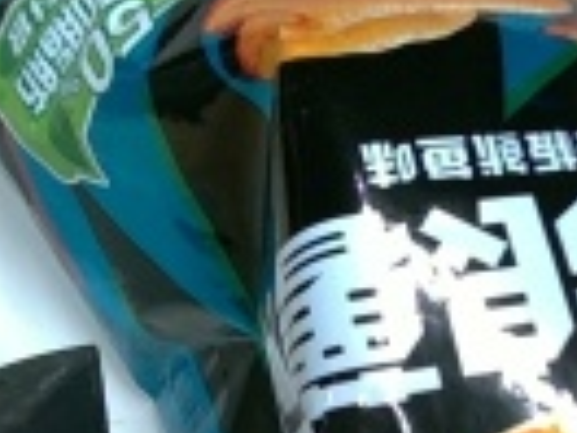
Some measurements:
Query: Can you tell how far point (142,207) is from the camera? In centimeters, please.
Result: Point (142,207) sits about 16.1 cm away.
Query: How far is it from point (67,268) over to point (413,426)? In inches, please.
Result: 4.2 in
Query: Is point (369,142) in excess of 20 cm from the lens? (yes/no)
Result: No
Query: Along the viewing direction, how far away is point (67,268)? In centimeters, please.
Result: It's about 19.0 cm away.
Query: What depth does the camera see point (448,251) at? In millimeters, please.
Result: The depth is 107 mm.
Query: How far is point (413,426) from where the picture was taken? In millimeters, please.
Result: About 98 mm.
